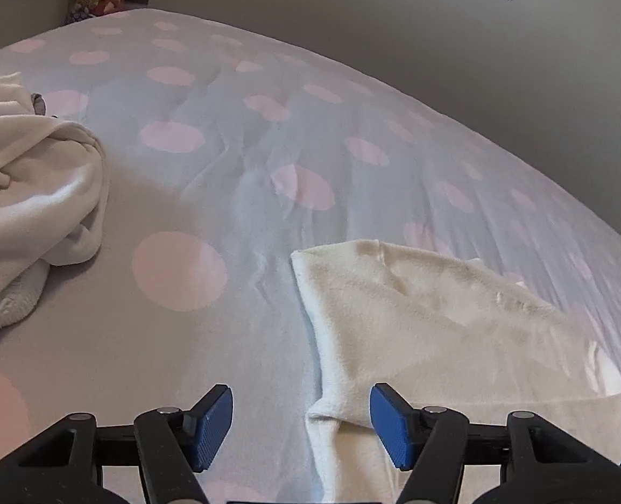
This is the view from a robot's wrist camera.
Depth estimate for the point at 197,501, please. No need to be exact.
~58 mm

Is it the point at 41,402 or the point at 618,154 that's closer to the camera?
the point at 41,402

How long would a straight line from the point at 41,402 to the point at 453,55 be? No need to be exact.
~1852 mm

